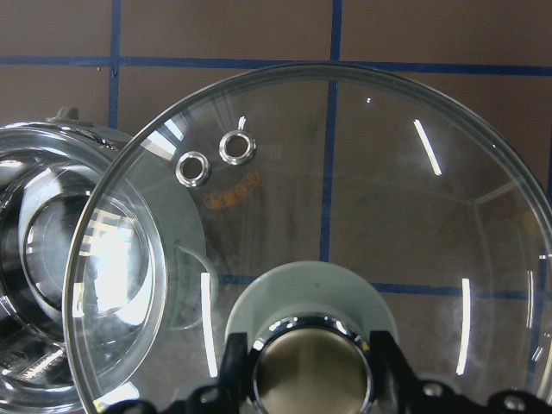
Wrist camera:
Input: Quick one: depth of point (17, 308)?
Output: 16.0 inches
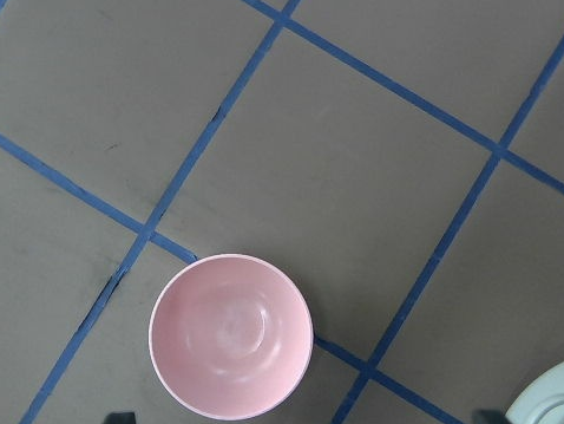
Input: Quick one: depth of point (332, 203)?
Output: 20.2 inches
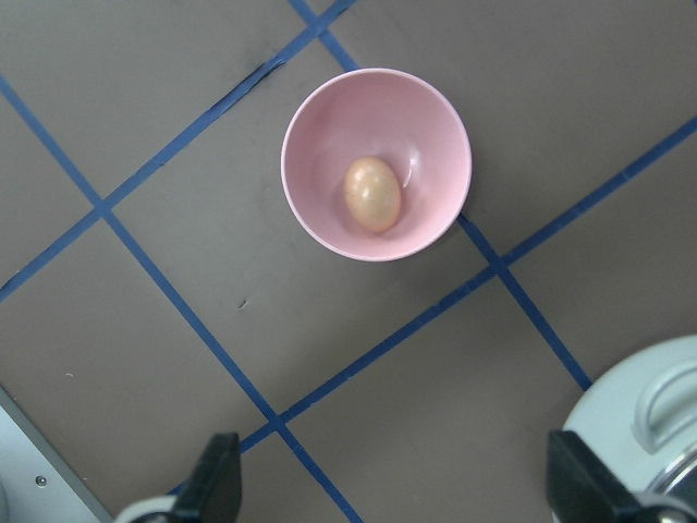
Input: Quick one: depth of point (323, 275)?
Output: 16.8 inches
